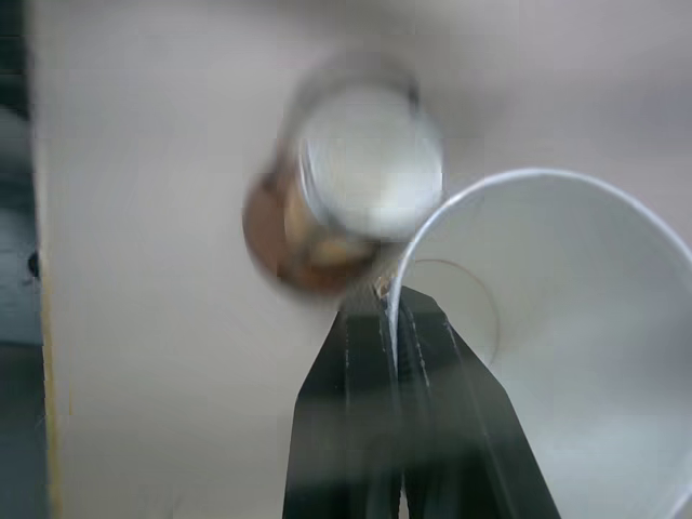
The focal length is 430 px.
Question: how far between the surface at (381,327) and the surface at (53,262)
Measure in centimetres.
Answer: Roughly 25.9 centimetres in a straight line.

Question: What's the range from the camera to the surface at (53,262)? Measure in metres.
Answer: 0.256 metres, roughly.

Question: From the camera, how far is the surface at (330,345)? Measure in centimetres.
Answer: It's roughly 7.0 centimetres from the lens.

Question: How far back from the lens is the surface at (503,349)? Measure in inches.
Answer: It's about 5.4 inches away.

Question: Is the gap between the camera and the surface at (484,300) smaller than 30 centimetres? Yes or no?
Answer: yes

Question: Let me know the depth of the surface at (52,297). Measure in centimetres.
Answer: It's about 25.3 centimetres away.

